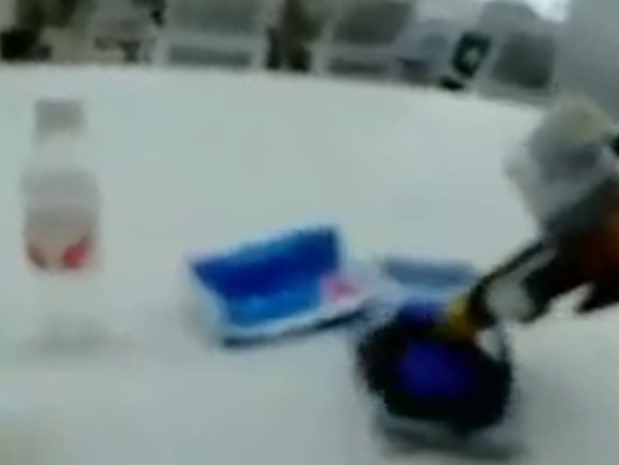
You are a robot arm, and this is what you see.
<question>How much is the width of the blue tissue pack at 284,287?
A: 127 mm
B: 200 mm
C: 81 mm</question>
<answer>C: 81 mm</answer>
